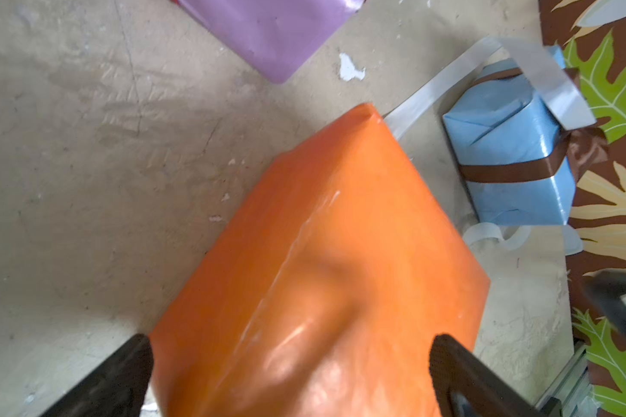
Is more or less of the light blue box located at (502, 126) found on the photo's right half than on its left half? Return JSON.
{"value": "more"}
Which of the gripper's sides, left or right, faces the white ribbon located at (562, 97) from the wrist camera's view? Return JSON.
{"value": "right"}
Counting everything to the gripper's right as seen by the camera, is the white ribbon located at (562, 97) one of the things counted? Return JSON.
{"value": "yes"}
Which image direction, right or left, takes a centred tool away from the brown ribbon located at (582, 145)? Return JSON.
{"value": "left"}
